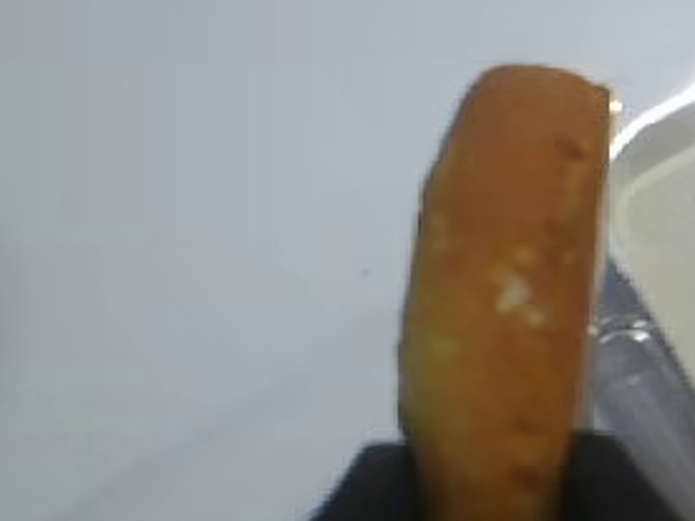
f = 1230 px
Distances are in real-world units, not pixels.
Question: Kindly provide the distance between the spot at pixel (650, 101) and the spot at pixel (691, 225).
Answer: around 38 mm

Question: Please tell me the depth of the spot at pixel (489, 396) as seen from the camera.
Answer: around 107 mm

Question: Tell me the distance between the spot at pixel (489, 396) and the spot at pixel (338, 330).
Answer: around 234 mm

Question: How far off is the spot at pixel (154, 411) from the spot at pixel (406, 132)?
Answer: around 104 mm

Question: Give me the range from the camera to the spot at pixel (406, 132).
Answer: around 353 mm

Question: what depth is the spot at pixel (691, 225) at
Answer: around 347 mm

Question: Determine whether the spot at pixel (273, 157) is positioned at a distance of less than 250 mm from the camera.
Answer: no

